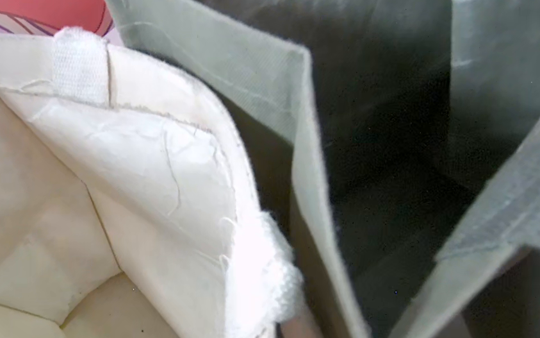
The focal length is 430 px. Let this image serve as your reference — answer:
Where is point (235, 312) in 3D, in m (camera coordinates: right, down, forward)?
(-0.011, 0.039, 0.124)

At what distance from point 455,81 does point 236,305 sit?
0.717 feet

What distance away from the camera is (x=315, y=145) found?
12.9 cm

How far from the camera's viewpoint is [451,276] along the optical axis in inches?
4.58

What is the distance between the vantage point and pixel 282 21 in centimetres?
24.0

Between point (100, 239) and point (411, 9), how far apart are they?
28.6 cm

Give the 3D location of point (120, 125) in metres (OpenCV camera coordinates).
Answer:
(-0.073, -0.019, 0.202)

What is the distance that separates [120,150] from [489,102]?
0.22 meters

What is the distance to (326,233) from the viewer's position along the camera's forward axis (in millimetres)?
117

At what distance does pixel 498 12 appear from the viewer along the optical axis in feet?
0.84

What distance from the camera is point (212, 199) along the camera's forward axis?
0.624 ft

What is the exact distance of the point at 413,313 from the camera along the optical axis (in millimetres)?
114

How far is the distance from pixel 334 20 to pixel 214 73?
0.339ft

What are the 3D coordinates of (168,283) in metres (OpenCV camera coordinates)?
(-0.073, 0.076, 0.292)

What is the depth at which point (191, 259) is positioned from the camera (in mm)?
244

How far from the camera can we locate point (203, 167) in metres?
0.18
